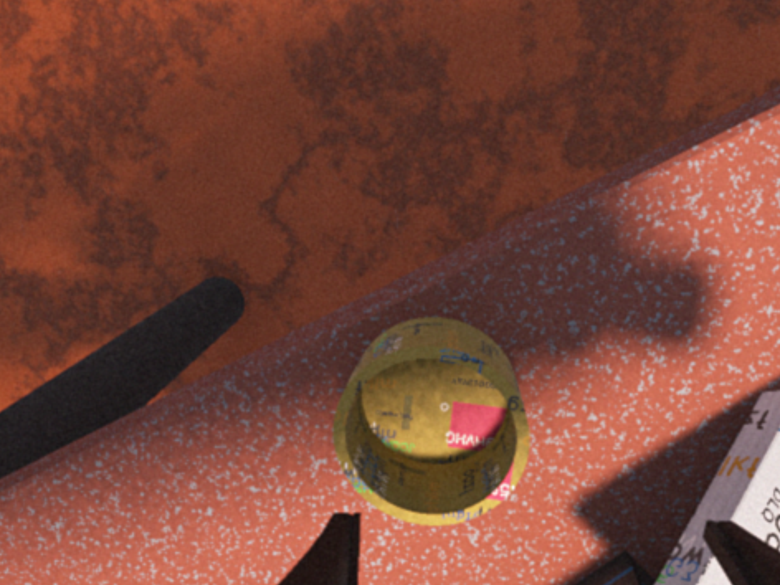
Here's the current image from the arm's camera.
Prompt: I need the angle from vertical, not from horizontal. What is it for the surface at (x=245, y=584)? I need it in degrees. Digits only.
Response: 90

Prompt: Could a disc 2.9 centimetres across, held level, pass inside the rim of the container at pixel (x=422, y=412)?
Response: Yep.

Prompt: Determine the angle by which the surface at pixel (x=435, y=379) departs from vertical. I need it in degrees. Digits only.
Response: 90

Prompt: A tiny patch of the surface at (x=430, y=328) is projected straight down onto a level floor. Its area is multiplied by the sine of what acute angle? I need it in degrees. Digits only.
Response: 2

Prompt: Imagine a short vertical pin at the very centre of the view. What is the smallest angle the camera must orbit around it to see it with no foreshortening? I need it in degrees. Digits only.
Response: 74

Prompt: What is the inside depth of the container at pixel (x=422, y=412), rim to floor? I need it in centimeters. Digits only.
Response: 2.8

